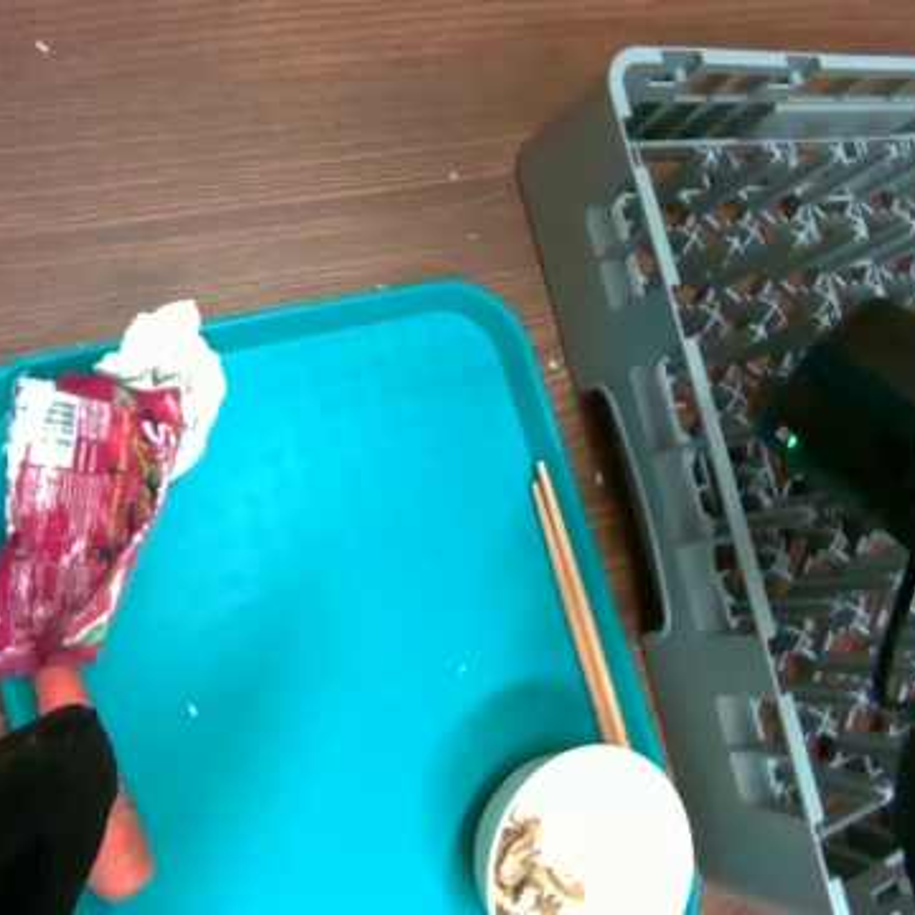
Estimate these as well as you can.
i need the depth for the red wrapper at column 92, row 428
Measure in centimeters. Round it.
37 cm

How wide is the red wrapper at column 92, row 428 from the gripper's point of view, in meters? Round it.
0.06 m

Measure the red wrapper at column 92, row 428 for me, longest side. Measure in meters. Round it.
0.13 m

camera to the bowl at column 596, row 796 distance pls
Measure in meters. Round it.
0.45 m

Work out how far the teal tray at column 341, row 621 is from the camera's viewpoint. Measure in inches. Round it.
17 in

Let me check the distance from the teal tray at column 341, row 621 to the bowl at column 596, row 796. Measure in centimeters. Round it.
17 cm

